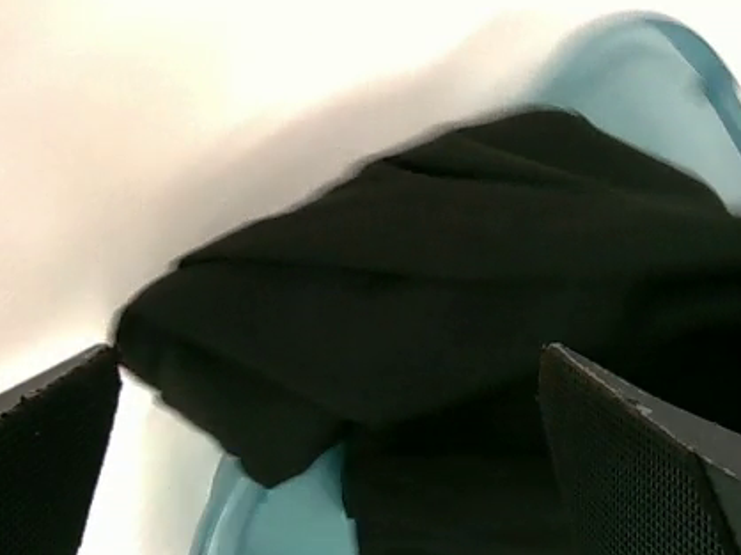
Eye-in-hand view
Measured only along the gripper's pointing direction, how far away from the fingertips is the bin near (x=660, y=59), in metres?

0.214 metres

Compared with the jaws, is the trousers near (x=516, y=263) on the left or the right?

right

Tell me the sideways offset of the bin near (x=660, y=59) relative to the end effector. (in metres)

0.161 metres right

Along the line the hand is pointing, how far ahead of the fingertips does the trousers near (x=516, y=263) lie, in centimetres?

7.1 centimetres

